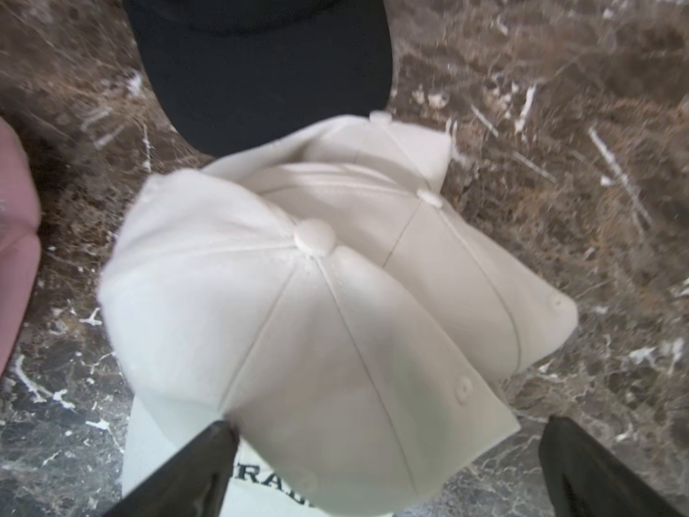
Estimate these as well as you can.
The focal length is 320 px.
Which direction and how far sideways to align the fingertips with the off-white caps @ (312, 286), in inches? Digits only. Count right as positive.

-1.0

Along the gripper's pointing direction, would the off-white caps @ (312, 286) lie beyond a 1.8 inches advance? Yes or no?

no

